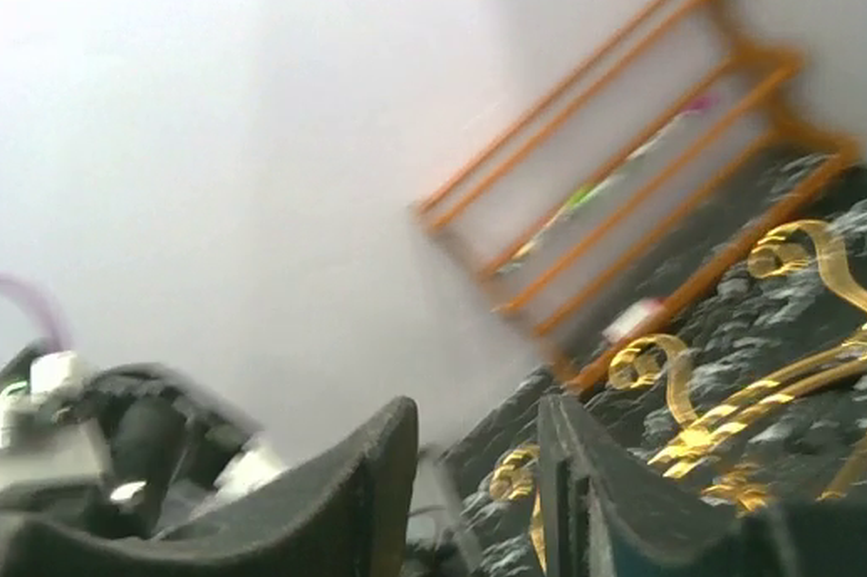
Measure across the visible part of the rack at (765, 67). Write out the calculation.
True span ≈ 33.5 cm
Edges: (566, 78), (731, 263)
Apparent span = sqrt((731 - 566)^2 + (263 - 78)^2) = 248 px
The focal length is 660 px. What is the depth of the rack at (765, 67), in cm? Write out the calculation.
Distance = focal length * true span / apparent span = 660 * 33.5 / 248 = 89.2 cm
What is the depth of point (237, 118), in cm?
79.3
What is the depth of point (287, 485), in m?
0.093
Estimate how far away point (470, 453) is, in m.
0.983
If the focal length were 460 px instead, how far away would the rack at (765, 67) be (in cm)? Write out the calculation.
Distance = focal length * true span / apparent span = 460 * 33.5 / 248 = 62.1 cm
